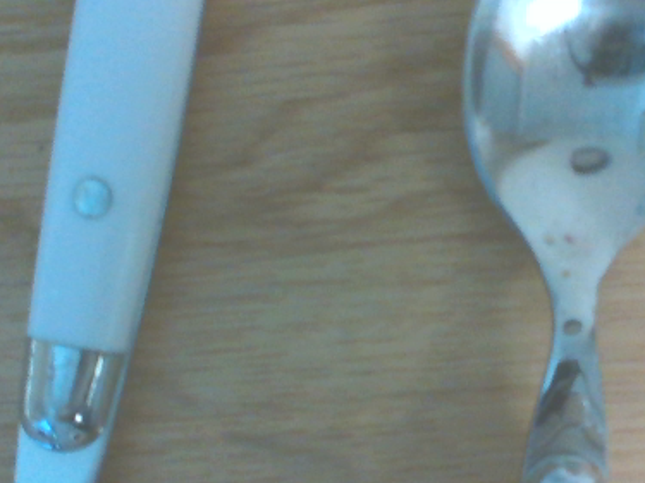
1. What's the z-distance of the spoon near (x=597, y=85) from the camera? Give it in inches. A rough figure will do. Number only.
5
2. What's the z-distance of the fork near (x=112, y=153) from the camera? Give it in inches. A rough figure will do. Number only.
5
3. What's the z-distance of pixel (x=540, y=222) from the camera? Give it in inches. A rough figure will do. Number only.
5
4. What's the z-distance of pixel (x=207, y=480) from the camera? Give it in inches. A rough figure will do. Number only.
6
